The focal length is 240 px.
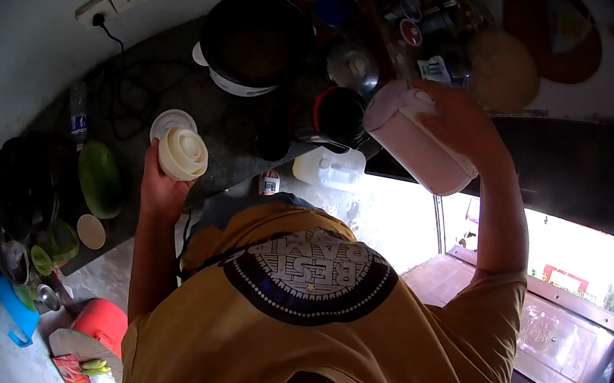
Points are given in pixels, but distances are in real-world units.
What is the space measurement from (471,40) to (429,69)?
0.434 metres

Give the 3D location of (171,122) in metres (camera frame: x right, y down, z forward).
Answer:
(-0.404, -0.209, 0.620)

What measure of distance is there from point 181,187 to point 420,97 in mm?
410

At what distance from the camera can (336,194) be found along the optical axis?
152.1cm

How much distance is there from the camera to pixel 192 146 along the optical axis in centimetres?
34.4

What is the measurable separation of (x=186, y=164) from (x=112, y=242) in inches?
22.58

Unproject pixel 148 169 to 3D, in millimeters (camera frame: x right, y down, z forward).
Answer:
(-235, -33, 302)

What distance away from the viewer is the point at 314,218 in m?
0.399

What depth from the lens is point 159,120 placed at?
60.5 centimetres

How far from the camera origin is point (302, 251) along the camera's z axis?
0.246 m

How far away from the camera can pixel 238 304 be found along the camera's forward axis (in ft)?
0.631

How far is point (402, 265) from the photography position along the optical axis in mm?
1895

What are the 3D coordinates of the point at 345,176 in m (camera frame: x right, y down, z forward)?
(0.186, -0.072, 1.159)

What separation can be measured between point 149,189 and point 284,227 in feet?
0.712

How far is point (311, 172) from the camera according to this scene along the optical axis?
112.0 cm

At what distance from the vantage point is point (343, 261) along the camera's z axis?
249mm

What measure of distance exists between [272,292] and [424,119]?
304mm

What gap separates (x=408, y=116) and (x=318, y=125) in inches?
10.03
